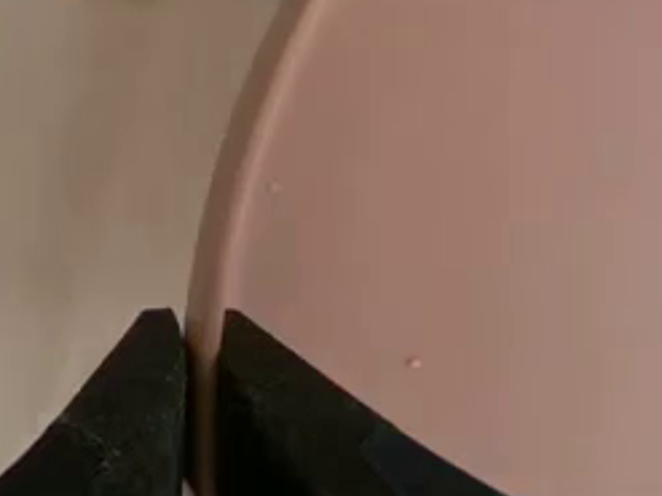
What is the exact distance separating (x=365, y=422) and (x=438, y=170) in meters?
0.050

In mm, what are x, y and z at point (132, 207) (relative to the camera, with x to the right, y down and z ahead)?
(-48, -10, 206)

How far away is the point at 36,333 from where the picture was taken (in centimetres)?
20.0

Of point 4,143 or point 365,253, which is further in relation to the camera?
point 4,143

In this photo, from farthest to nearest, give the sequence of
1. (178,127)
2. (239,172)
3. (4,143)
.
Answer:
(178,127), (4,143), (239,172)

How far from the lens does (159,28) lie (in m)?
0.196

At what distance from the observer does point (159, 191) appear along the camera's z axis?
0.686ft

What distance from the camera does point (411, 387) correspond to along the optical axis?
0.126 meters

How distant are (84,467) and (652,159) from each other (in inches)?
3.97

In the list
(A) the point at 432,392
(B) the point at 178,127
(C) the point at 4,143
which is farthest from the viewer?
(B) the point at 178,127

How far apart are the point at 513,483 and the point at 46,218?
113 millimetres

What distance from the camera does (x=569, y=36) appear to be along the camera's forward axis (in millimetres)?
127

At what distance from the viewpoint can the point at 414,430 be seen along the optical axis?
5.06 inches

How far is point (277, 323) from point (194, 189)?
110mm

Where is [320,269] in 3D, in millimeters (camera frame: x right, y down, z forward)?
(-2, 3, 114)

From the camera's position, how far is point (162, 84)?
20.1cm

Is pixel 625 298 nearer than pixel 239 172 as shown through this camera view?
No

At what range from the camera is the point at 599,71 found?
13.0 centimetres

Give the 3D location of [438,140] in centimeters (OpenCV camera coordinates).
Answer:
(1.3, -1.4, 12.1)

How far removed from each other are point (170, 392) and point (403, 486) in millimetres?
25

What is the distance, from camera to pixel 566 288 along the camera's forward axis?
0.136m

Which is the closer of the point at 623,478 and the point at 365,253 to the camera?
the point at 365,253
